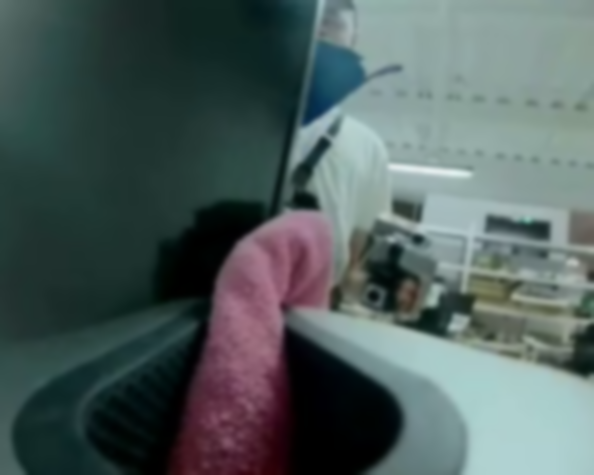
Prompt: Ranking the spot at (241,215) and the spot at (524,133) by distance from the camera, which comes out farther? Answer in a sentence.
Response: The spot at (524,133) is deeper.

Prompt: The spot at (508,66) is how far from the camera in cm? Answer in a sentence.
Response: I'd say 229 centimeters.

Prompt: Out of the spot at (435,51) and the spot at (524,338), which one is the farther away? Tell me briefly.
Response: Probably the spot at (524,338).

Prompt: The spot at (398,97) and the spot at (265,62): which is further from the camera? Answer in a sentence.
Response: It's the spot at (398,97).

